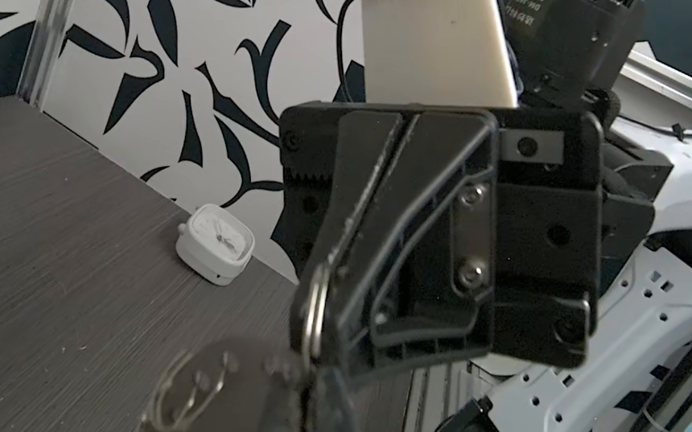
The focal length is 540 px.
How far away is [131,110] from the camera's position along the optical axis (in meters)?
0.84

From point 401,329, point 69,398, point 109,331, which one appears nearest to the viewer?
point 401,329

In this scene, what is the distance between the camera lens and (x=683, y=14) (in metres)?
0.64

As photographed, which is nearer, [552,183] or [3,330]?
[552,183]

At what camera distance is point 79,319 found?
0.56m

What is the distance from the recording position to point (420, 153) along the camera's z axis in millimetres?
144

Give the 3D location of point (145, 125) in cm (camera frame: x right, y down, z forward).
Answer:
(-32.8, -14.0, 84.7)

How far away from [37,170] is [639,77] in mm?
771

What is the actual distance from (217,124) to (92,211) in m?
0.22

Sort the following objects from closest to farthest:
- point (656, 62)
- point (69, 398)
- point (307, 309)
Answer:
1. point (307, 309)
2. point (69, 398)
3. point (656, 62)

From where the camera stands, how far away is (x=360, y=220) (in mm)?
128

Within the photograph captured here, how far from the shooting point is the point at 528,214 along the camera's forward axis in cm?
16.7

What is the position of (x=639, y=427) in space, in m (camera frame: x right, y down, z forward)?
(0.371, 0.241, 0.795)

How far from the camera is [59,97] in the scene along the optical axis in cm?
86.8

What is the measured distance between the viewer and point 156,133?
846mm

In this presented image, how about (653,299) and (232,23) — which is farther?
(232,23)

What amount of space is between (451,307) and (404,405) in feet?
1.87

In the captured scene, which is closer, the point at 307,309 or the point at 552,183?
the point at 307,309

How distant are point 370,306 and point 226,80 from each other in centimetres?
73.0

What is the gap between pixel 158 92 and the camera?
822 mm

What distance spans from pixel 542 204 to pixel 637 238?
140mm

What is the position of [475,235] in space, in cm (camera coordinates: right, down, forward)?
(3.6, 0.3, 15.9)

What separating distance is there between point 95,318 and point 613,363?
1.562 feet
